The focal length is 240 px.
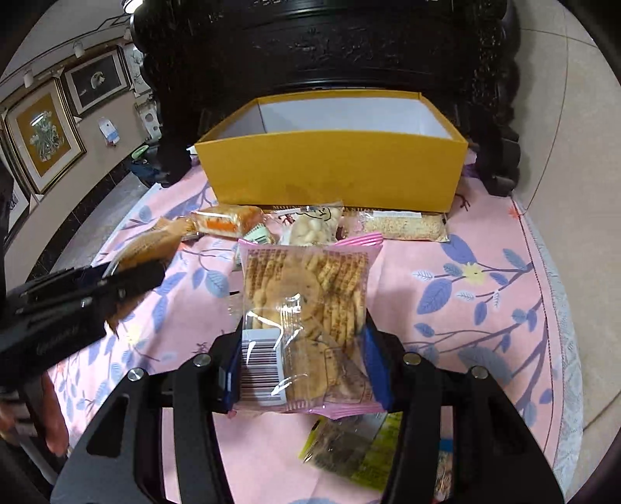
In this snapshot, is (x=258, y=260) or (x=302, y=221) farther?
(x=302, y=221)

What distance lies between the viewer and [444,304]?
207 mm

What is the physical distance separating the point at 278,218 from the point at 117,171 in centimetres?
368.5

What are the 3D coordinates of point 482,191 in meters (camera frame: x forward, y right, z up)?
(0.311, 0.291, 0.104)

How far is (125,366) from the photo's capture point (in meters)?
0.198

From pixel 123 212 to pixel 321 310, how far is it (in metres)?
2.698

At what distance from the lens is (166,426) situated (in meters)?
0.156

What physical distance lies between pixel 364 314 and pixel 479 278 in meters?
0.206

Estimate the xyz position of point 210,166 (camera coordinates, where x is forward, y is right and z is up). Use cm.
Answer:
(27.8, -12.6, 11.3)

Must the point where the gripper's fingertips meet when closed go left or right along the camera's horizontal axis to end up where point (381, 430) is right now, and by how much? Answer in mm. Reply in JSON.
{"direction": "right", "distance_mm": 53}

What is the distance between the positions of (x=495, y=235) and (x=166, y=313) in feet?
1.429

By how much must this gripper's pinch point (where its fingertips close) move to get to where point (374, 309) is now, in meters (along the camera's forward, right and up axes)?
(0.088, 0.062, -0.016)

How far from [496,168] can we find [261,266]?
15.57 inches

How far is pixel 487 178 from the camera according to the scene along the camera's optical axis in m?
0.307

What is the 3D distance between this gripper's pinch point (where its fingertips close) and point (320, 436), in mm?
105

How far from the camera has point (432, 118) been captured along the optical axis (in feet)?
0.934

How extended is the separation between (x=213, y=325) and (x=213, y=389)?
0.179m

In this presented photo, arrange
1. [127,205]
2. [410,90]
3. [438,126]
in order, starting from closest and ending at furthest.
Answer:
[438,126]
[410,90]
[127,205]

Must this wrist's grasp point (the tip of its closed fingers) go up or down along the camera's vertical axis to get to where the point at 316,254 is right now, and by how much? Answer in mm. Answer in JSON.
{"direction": "up", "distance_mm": 36}

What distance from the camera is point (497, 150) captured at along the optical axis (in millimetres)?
263

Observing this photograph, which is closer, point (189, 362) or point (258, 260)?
point (189, 362)

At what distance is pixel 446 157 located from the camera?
206 millimetres

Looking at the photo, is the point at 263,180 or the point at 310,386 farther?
the point at 263,180

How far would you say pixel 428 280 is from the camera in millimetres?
227

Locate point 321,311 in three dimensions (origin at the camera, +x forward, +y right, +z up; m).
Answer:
(0.095, 0.005, -0.023)

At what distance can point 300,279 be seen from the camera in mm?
104

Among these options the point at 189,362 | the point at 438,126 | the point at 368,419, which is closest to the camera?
the point at 189,362
